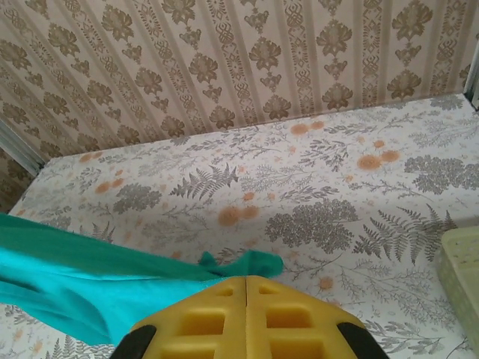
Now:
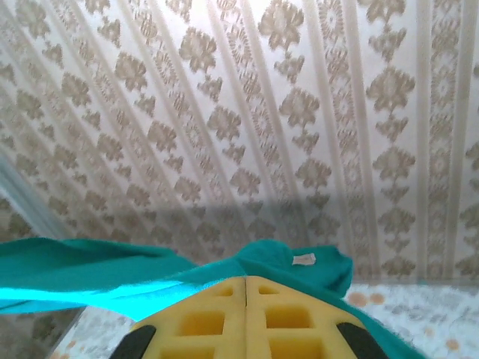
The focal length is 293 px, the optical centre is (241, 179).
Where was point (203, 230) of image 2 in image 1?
[142, 78]
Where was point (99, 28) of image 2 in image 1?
out of view
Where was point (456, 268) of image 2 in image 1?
[388, 89]
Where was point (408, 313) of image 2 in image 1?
[344, 130]
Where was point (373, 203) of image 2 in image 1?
[311, 17]
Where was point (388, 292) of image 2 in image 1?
[328, 119]
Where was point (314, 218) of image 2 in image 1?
[255, 45]
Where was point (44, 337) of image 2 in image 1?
out of view
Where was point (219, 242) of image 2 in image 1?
[162, 92]
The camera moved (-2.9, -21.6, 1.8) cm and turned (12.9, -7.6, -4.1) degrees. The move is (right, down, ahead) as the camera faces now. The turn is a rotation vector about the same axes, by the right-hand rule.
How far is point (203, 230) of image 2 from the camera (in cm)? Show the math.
Match in image 1: (142, 78)
Lens distortion: small
With the camera's turn undone = (142, 78) rotated by (-12.9, 7.6, 4.1) degrees = (192, 145)
Parallax in y = 145 - 230 = -85 px
Pixels from centre = 145 - 179 = -34 px
Depth = (focal length · move down - pixels from centre · move ahead) / parallax = (293 · (-21.6) - (-34) · 1.8) / (-85) = (-6328.8 - (-61.2)) / (-85) = -6267.6 / (-85) = 73.7 cm
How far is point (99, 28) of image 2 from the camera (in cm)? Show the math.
Match in image 1: out of view, so can't triangulate
Estimated depth ≈ 49.9 cm
